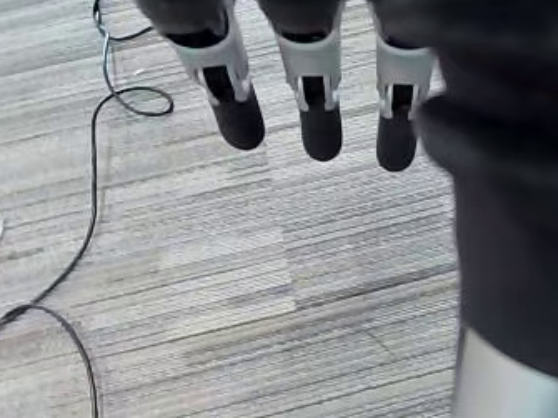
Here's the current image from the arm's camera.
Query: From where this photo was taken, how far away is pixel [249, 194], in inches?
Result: The distance from the camera to pixel [249, 194] is 25.5 in.
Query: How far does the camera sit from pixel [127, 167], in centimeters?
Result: The camera is separated from pixel [127, 167] by 71.2 cm.
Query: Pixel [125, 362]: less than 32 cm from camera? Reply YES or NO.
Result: NO
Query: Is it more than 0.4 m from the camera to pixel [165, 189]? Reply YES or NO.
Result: YES
